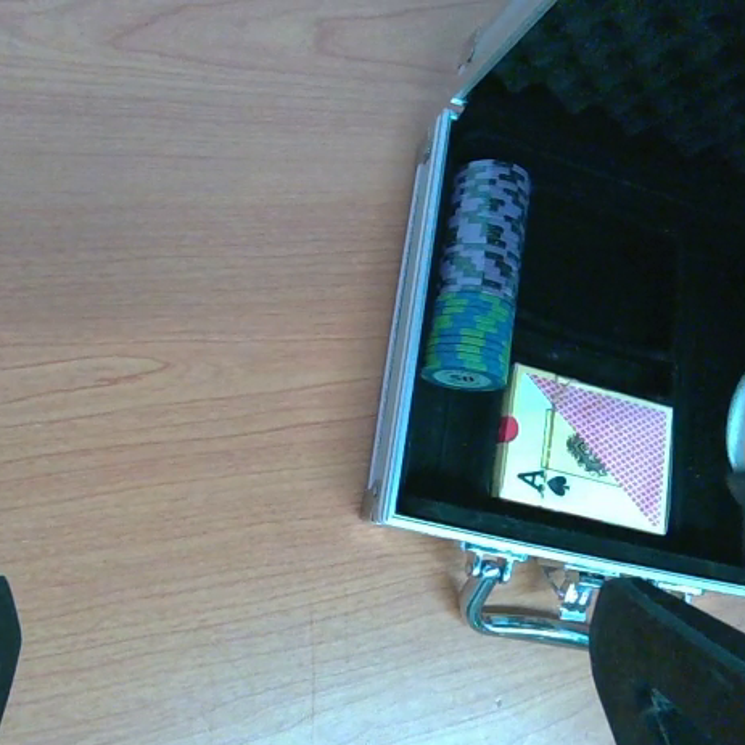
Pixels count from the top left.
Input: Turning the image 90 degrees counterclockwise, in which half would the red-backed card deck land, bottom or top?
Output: top
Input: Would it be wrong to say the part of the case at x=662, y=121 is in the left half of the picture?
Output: yes
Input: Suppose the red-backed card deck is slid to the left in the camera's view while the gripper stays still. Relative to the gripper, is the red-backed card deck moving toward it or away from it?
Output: toward it
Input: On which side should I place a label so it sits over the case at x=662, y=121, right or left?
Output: right
